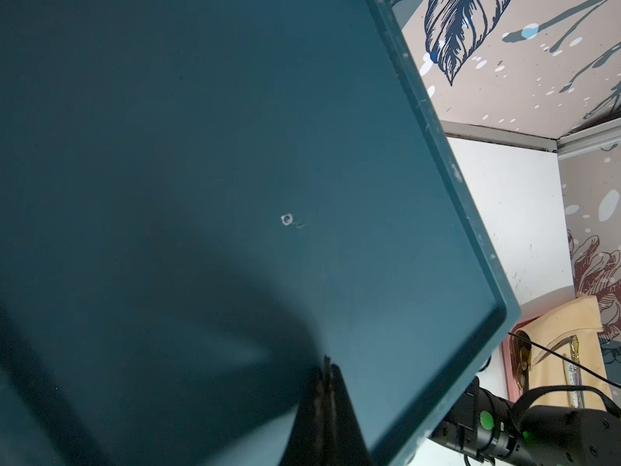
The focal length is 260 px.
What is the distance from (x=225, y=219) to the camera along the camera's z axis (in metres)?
0.090

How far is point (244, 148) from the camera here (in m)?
0.094

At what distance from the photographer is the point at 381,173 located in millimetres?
115

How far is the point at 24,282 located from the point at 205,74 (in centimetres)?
7.6

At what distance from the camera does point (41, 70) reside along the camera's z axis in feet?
0.243

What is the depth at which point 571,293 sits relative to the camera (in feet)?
1.777

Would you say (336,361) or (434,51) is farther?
(434,51)

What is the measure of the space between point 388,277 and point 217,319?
6.9 centimetres

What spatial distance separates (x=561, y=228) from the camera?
54.6 centimetres

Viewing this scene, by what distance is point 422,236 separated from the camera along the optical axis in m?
0.120

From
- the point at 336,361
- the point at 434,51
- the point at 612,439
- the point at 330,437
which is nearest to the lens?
the point at 330,437

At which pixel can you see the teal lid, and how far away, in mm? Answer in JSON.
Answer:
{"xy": [233, 161], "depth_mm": 92}

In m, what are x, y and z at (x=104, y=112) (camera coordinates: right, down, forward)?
(-0.060, -0.033, 0.079)

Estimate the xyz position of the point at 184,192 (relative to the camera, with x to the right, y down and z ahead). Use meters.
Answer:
(-0.040, -0.012, 0.085)

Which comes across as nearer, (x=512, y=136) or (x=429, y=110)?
(x=429, y=110)

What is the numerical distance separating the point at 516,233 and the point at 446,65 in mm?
332

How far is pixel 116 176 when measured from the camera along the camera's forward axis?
79mm

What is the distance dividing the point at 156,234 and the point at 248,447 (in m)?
0.072
